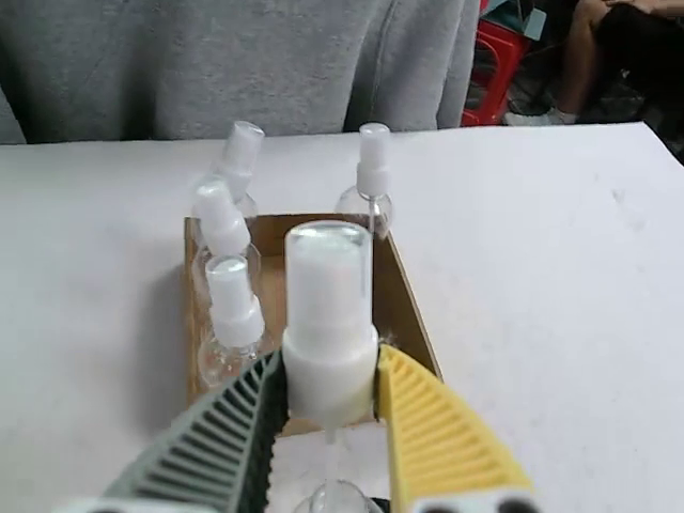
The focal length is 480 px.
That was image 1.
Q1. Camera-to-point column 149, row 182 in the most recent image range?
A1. 41.4cm

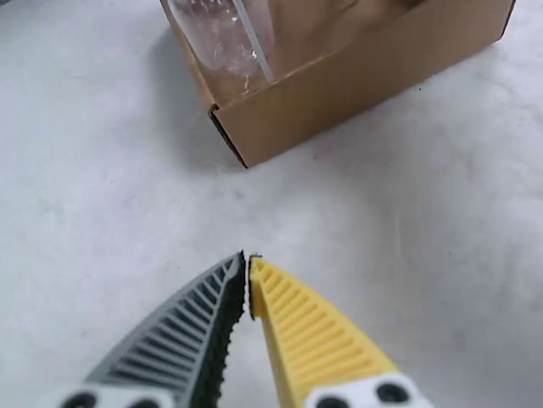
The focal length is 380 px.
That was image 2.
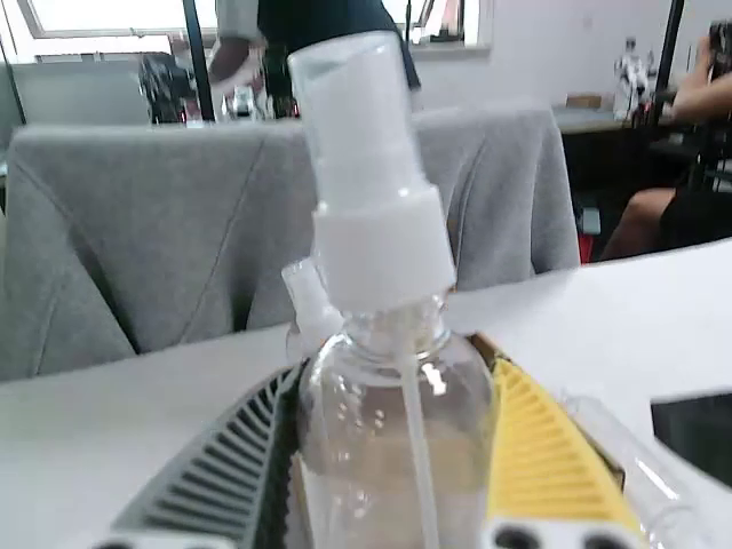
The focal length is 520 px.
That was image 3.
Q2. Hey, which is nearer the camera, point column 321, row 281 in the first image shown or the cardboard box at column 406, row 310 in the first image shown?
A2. point column 321, row 281 in the first image shown

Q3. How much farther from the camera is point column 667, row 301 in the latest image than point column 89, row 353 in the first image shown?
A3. 18.8cm

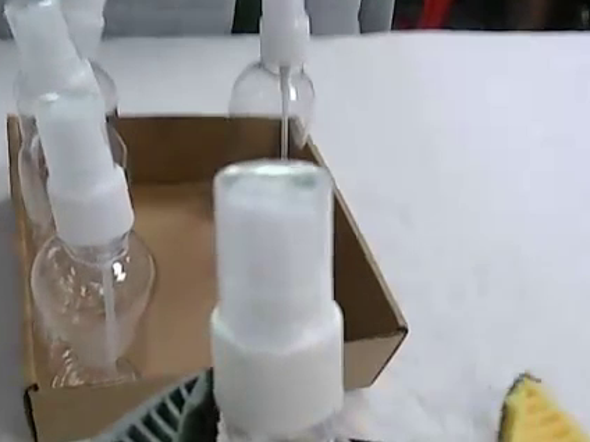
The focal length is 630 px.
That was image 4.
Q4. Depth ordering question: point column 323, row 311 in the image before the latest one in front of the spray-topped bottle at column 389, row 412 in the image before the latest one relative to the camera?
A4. no

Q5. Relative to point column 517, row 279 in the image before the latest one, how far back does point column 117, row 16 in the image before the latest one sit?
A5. 152.3cm

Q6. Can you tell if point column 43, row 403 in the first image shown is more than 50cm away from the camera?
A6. no

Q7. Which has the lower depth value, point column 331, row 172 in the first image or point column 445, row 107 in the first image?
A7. point column 331, row 172 in the first image

